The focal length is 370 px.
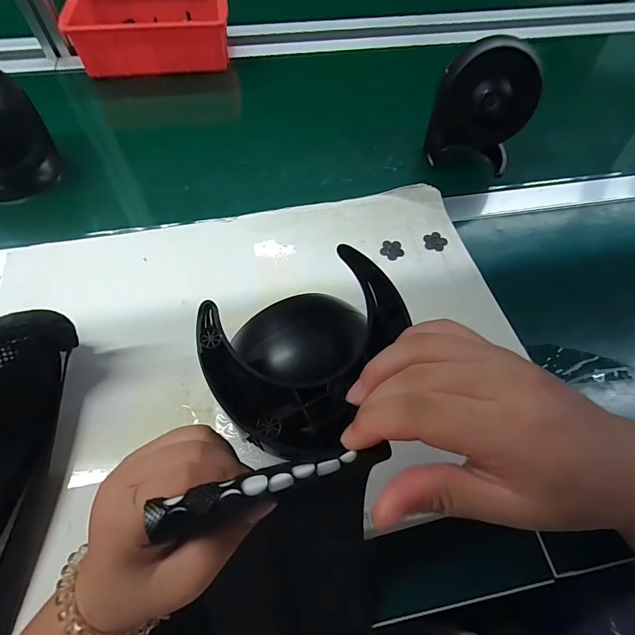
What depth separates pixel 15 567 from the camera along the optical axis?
10.34 inches

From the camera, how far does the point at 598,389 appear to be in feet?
1.11

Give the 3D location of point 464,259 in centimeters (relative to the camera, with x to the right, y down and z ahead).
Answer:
(16.3, -6.4, 41.2)

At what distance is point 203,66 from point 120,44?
11.9 cm

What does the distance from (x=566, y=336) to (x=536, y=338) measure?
0.03 m

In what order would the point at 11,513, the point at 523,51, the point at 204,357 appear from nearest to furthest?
1. the point at 204,357
2. the point at 11,513
3. the point at 523,51

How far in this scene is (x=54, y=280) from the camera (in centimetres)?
37.8

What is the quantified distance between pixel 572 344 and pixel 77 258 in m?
0.52

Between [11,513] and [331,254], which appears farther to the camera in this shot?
[331,254]

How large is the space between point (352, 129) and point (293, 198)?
162 millimetres

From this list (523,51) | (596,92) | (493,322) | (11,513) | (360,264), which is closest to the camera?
(360,264)

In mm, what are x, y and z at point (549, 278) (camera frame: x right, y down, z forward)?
(253, -42, 404)

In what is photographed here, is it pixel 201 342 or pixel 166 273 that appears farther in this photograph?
pixel 166 273

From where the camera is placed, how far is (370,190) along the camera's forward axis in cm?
47.1

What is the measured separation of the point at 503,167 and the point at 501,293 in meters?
0.22

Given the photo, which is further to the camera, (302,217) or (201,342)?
(302,217)

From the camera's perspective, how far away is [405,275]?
15.96 inches

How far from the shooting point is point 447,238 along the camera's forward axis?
42.7 cm

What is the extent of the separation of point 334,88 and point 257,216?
321 millimetres

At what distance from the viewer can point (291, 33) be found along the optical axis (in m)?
0.73

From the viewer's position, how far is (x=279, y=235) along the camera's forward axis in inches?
16.69

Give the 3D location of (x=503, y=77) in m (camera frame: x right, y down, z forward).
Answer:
(0.214, -0.276, 0.427)

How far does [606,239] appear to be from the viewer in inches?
16.99
